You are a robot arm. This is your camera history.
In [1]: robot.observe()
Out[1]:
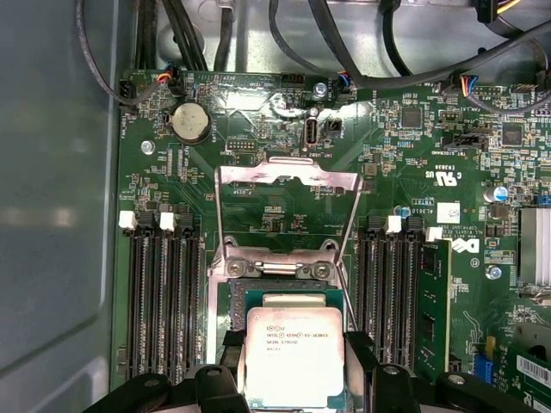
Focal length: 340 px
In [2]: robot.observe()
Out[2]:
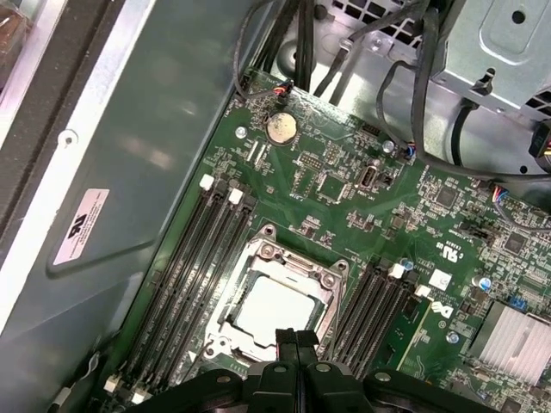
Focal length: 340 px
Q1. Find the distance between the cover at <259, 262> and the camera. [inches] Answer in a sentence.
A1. Measured from the camera, the cover at <259, 262> is 9.0 in away.

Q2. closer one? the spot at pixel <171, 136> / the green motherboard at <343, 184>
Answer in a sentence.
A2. Weighing the spot at pixel <171, 136> against the green motherboard at <343, 184> for camera distance, the nearer is the spot at pixel <171, 136>.

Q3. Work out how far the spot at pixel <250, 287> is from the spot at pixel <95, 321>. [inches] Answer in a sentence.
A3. The actual distance between the spot at pixel <250, 287> and the spot at pixel <95, 321> is close to 3.7 in.

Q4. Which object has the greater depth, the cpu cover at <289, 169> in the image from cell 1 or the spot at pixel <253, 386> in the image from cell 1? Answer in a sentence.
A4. Between the spot at pixel <253, 386> in the image from cell 1 and the cpu cover at <289, 169> in the image from cell 1, the one that lies farther from the camera is the cpu cover at <289, 169> in the image from cell 1.

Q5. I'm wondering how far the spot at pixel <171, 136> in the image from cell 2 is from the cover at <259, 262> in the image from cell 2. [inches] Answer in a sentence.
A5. The cover at <259, 262> in the image from cell 2 and the spot at pixel <171, 136> in the image from cell 2 are 4.0 in apart.

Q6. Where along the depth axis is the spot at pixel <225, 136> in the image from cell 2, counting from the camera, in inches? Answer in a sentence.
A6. The spot at pixel <225, 136> in the image from cell 2 is at a depth of 9.1 in.

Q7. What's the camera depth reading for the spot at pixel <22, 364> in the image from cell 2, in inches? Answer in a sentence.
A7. The distance from the camera to the spot at pixel <22, 364> in the image from cell 2 is 5.3 in.

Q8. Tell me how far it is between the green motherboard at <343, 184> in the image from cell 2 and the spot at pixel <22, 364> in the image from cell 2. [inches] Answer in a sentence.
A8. The distance of the green motherboard at <343, 184> in the image from cell 2 from the spot at pixel <22, 364> in the image from cell 2 is about 7.7 in.

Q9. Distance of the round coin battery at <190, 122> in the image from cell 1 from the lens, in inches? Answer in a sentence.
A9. Seen from the camera, the round coin battery at <190, 122> in the image from cell 1 lies at a depth of 7.2 in.

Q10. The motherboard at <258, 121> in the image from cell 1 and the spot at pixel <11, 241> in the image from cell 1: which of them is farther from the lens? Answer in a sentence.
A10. Measured from the camera, the farther of the motherboard at <258, 121> in the image from cell 1 and the spot at pixel <11, 241> in the image from cell 1 is the motherboard at <258, 121> in the image from cell 1.

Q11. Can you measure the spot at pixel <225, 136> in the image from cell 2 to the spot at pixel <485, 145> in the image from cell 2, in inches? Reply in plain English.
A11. Straight-line distance, the spot at pixel <225, 136> in the image from cell 2 to the spot at pixel <485, 145> in the image from cell 2: 7.4 in.

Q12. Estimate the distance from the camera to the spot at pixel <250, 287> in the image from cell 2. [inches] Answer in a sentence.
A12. The depth of the spot at pixel <250, 287> in the image from cell 2 is 9.1 in.

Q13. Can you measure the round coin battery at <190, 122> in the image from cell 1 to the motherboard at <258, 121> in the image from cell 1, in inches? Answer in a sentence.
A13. From the round coin battery at <190, 122> in the image from cell 1 to the motherboard at <258, 121> in the image from cell 1 it is 1.5 in.

